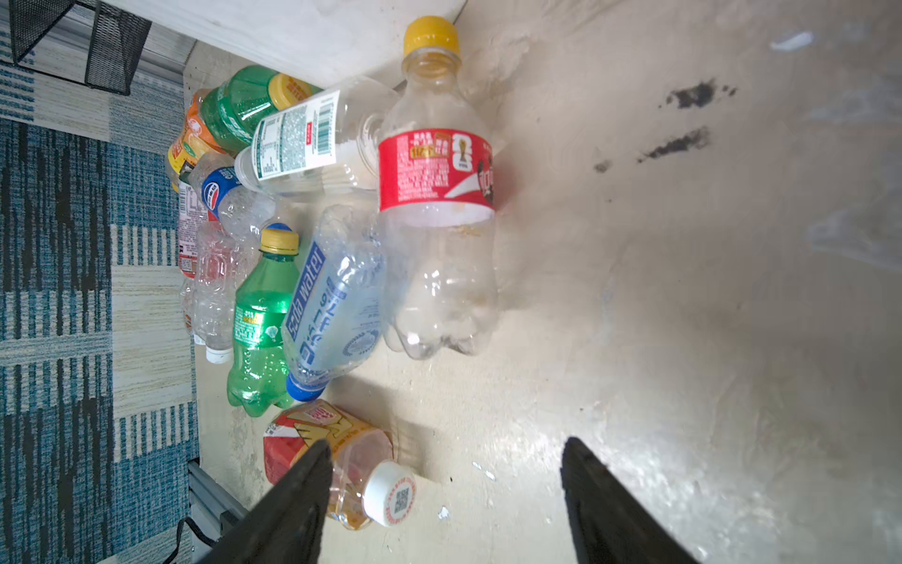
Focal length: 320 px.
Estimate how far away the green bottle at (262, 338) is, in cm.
27.3
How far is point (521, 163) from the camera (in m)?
0.17
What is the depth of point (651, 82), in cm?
13.5
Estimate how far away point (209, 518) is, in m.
0.54
